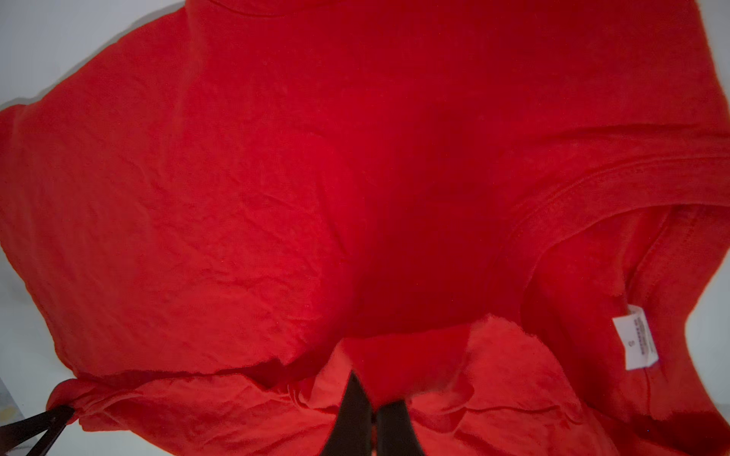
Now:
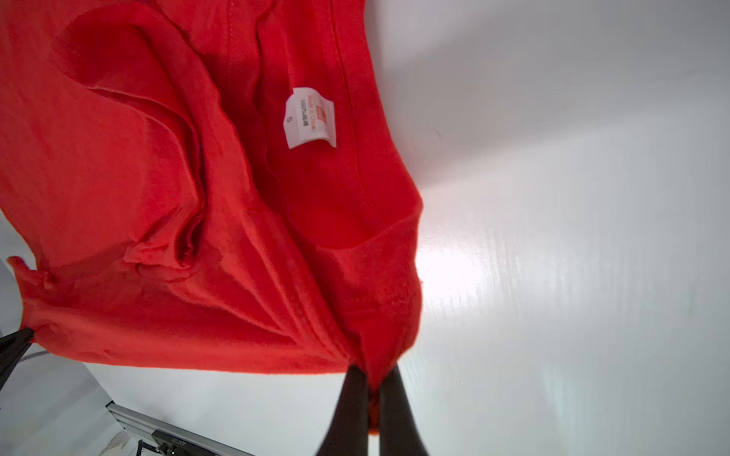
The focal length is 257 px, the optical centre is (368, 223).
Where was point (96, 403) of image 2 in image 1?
out of view
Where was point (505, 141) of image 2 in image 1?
out of view
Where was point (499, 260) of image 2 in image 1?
out of view
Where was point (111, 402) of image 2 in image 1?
out of view
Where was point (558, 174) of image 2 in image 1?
out of view
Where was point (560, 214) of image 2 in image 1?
out of view
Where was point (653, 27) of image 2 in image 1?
out of view
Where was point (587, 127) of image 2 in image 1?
out of view
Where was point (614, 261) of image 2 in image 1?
out of view
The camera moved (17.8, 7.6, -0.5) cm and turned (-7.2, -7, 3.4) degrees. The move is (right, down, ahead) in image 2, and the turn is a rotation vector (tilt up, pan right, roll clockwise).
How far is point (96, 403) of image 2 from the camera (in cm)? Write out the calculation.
Match in image 1: out of view, so can't triangulate
Depth ≈ 63.8 cm
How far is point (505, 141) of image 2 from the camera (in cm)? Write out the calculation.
Match in image 1: out of view, so can't triangulate
Depth ≈ 11.6 cm
